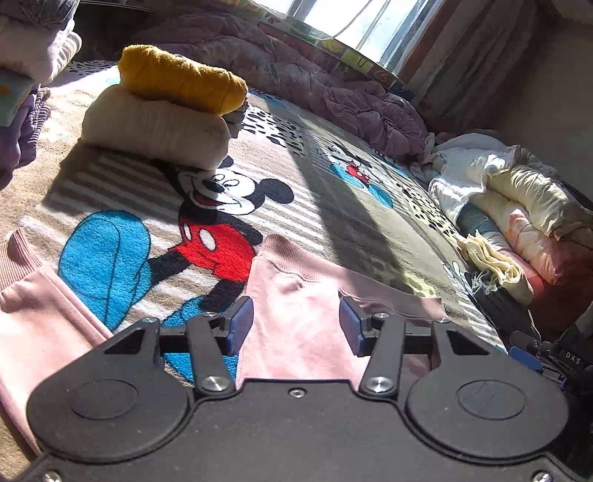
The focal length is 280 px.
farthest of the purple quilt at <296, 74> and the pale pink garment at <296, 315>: the purple quilt
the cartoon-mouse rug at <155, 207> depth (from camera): 250 mm
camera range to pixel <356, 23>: 1192 mm
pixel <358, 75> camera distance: 1391 mm
